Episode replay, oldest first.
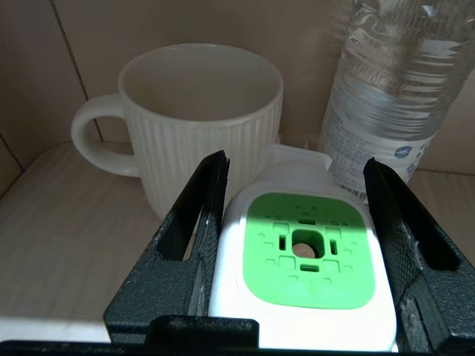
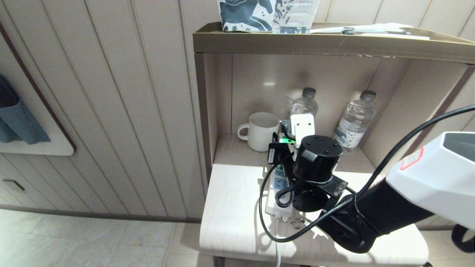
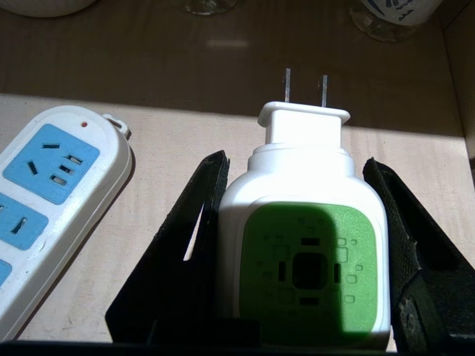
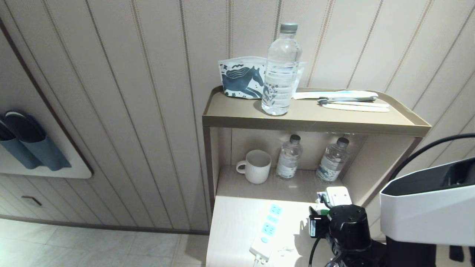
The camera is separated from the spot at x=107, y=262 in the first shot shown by 22.3 cm.
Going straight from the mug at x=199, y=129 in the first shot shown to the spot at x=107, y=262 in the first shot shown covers 12.1 cm.
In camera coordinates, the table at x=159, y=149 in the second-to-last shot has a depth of 22.8 cm.
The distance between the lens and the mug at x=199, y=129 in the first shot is 16.7 cm.
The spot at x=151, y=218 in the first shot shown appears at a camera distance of 24.6 cm.
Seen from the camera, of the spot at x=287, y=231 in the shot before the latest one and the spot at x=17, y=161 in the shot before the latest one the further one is the spot at x=17, y=161 in the shot before the latest one.
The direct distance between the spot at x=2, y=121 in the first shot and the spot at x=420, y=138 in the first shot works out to 27.1 cm.
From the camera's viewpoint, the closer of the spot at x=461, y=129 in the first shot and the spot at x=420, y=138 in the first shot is the spot at x=420, y=138 in the first shot.
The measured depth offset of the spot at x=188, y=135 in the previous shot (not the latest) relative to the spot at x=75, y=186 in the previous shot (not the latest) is 5.0 cm.
